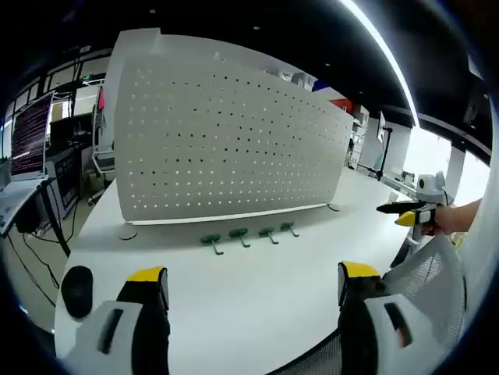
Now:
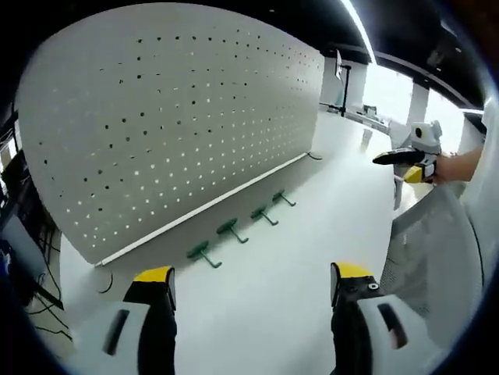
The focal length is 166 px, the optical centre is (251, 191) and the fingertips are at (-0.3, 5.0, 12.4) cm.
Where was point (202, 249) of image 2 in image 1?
[214, 240]
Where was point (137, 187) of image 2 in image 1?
[185, 182]
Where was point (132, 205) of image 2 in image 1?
[176, 192]
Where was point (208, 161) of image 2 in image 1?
[239, 183]
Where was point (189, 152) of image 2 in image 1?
[227, 172]
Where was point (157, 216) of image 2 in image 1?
[190, 208]
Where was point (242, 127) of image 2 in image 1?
[271, 166]
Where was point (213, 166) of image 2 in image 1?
[242, 188]
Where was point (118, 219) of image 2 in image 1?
[163, 197]
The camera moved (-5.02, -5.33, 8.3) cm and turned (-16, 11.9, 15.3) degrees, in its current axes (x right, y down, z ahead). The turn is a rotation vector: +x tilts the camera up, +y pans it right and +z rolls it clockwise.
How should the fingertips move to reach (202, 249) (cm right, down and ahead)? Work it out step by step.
Match in image 1: (214, 240)
Lens distortion: small
Without the rotation = (214, 240) rotated by (16, -11.9, -15.3) degrees = (187, 207)
Shift in y = 207 − 249 = -42 px
Pixels from centre = 207 − 191 = 16 px
Depth = (focal length × move down − pixels from centre × move ahead) ÷ shift = (166 × (-5.33) − 16 × 8.3) ÷ (-42) = (-884.78 − 132.8) ÷ (-42) = -1017.58 ÷ (-42) = 24.2 cm
Right of the camera ≈ -7.8 cm
Down from the camera ≈ 9.2 cm
Offset = (right, down, depth) − fingertips = (-7.8, 9.2, 24.2) − (-0.3, 5.0, 12.4) = (-7.5, 4.2, 11.8) cm
Between the fingers? no
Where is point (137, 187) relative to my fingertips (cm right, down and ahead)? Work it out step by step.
Match in image 1: (185, 182)
Lens distortion: too large to triangulate
Estimated depth ≈ 20.1 cm
Right of the camera ≈ -16.8 cm
Down from the camera ≈ -0.5 cm
Offset = (right, down, depth) − fingertips = (-16.8, -0.5, 20.1) − (-0.3, 5.0, 12.4) = (-16.5, -5.5, 7.7) cm
Between the fingers? no
